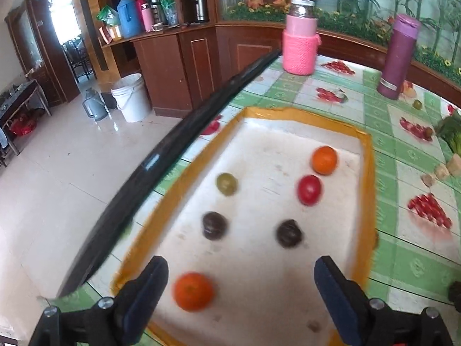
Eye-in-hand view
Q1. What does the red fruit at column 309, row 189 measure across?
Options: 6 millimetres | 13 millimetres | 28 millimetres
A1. 28 millimetres

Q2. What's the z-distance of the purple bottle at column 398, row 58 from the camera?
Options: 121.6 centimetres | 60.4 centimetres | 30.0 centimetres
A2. 30.0 centimetres

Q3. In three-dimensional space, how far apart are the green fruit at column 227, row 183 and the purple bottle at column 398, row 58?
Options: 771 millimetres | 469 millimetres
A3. 469 millimetres

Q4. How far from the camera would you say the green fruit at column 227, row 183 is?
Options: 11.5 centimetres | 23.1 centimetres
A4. 23.1 centimetres

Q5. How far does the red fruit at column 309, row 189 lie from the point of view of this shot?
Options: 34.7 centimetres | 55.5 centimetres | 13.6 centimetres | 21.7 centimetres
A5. 21.7 centimetres

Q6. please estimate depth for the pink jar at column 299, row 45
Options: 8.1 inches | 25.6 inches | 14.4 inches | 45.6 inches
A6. 14.4 inches

